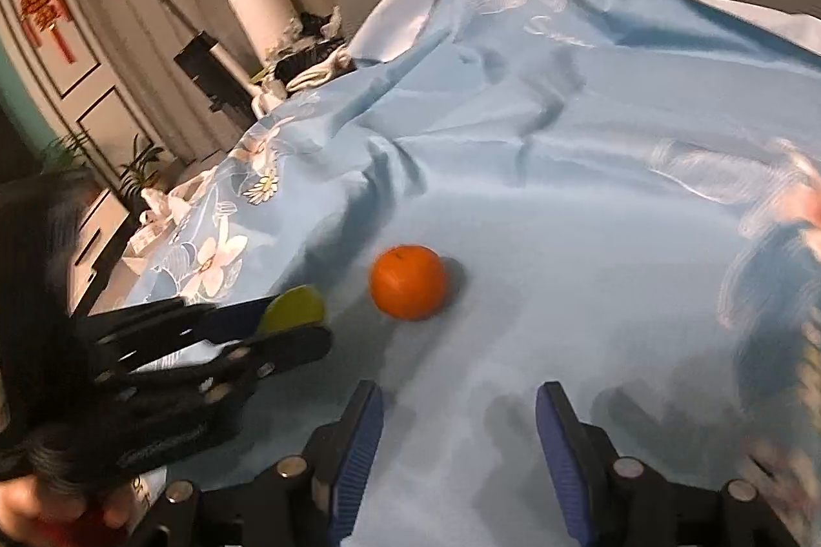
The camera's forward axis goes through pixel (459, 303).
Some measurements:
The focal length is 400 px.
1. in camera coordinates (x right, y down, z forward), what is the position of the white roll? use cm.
(-56.3, -80.3, 81.1)
